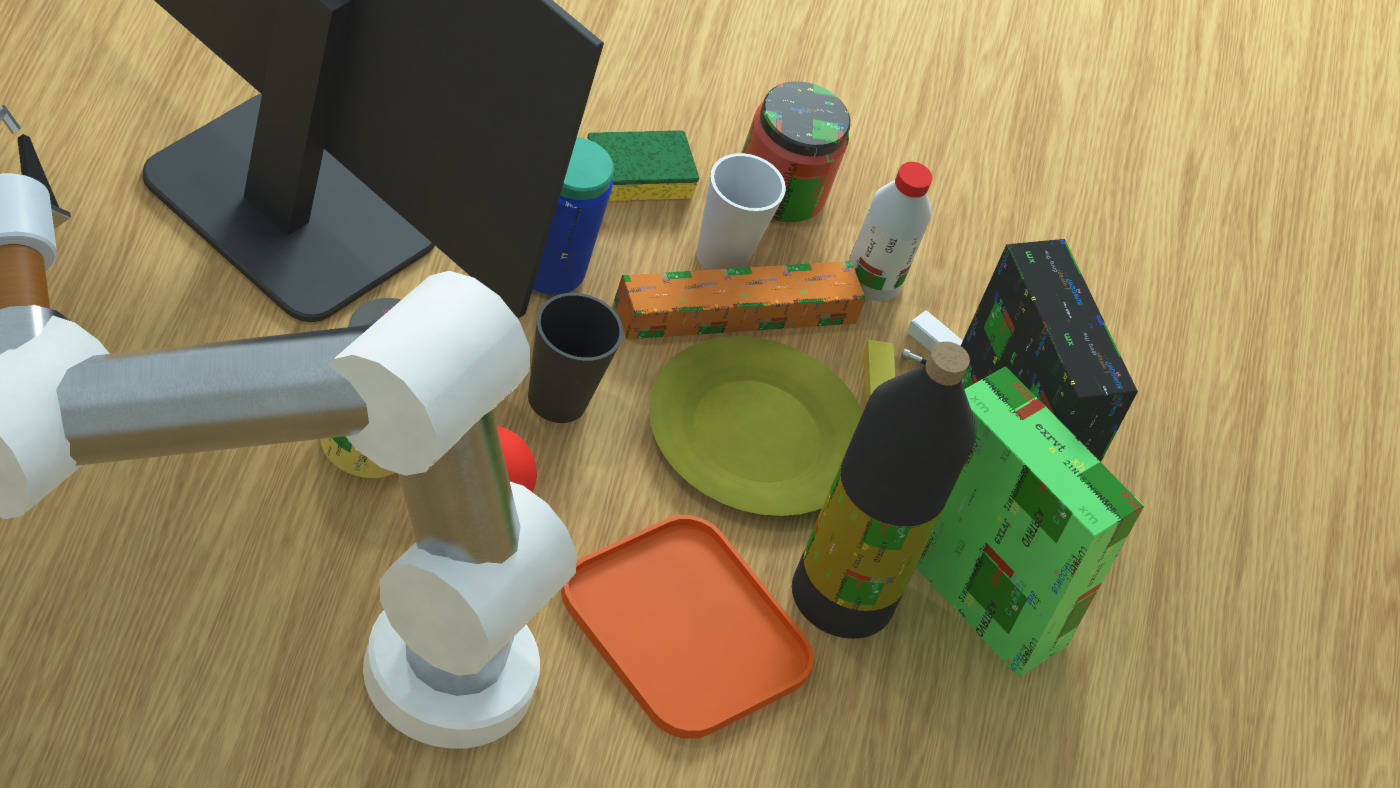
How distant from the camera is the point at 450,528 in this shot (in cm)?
236.5

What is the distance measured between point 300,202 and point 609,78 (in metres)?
0.38

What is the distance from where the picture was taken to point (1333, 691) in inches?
107.80

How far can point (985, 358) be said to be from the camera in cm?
273.1

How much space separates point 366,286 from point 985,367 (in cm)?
52.6

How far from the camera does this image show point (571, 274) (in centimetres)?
279.5

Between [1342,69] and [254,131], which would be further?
[1342,69]

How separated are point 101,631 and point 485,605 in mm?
327

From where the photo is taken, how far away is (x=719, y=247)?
9.332 feet

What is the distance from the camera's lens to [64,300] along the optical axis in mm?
2691

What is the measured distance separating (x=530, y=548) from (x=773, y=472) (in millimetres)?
383

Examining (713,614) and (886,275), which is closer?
(713,614)

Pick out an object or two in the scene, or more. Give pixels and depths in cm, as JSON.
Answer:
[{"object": "cup", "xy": [571, 354], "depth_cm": 273.8}]

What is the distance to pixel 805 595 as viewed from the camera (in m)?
2.65

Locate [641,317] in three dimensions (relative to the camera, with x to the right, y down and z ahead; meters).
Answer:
(-0.050, -0.065, 2.784)

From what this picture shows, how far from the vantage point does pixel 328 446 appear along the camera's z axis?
103.77 inches

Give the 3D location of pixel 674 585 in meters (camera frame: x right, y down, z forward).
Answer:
(-0.021, 0.155, 2.646)

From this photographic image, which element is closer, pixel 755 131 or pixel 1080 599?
pixel 1080 599
